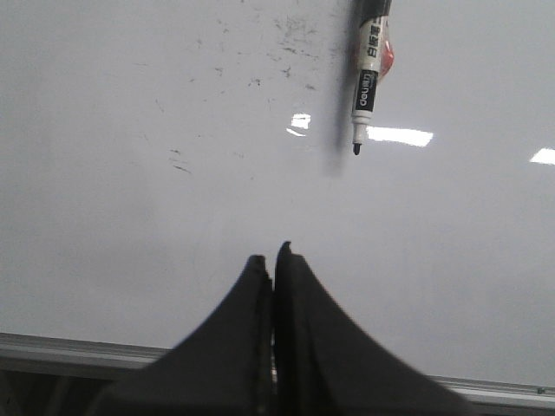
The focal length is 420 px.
> Which of the marker at [368, 74] or pixel [487, 307] is the shorter distance from the camera?
marker at [368, 74]
> What's the depth of pixel [37, 155] in this frame (cm)? Number only.
31.2
> does the camera sit more than 24 cm from the strip at [52, 351]
yes
> Estimate how far from the lens pixel [49, 41] is. Report lengths in cm. Number only.
30.3
> In this photo, does pixel [521, 64] lie less than 60 cm from the point the shot was taken from?
yes
> Quick one: depth of pixel [20, 122] (cm)? Number only.
30.8
